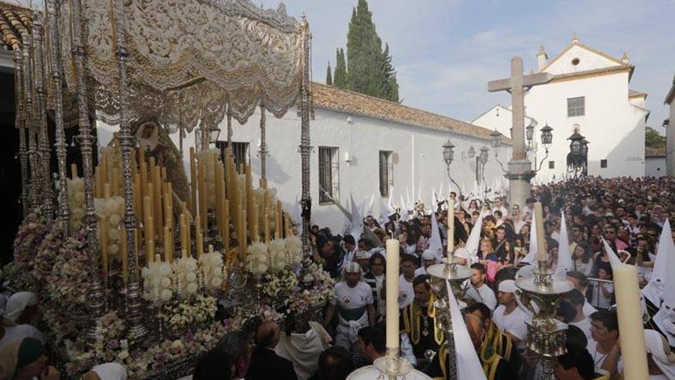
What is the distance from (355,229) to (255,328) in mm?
5053

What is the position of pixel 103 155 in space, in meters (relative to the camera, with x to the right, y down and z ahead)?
(-2.46, -0.36, 4.37)

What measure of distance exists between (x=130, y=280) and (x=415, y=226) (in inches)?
230

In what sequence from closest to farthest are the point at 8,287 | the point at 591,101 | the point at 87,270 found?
the point at 87,270 < the point at 8,287 < the point at 591,101

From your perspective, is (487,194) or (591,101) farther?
(591,101)

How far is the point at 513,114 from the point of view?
435 inches

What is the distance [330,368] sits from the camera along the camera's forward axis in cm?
296

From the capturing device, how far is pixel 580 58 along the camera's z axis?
1262 inches

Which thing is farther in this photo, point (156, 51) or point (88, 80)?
point (88, 80)

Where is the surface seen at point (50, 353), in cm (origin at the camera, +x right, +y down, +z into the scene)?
(-256, 146, 372)

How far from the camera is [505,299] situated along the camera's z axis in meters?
4.06

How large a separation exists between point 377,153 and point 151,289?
13.2 metres

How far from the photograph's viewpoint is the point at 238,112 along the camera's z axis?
5543 mm

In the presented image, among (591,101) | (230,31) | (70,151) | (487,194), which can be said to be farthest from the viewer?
(591,101)

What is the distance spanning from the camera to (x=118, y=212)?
3.66 meters

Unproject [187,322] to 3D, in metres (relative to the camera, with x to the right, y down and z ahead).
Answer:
(-1.21, 1.07, 3.37)

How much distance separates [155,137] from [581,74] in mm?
34379

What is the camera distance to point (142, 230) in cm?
393

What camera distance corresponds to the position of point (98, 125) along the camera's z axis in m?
7.23

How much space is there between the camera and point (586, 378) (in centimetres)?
278

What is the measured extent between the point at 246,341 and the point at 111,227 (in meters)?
1.68

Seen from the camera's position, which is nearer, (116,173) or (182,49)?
(182,49)

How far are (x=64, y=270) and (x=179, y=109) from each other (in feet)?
9.65
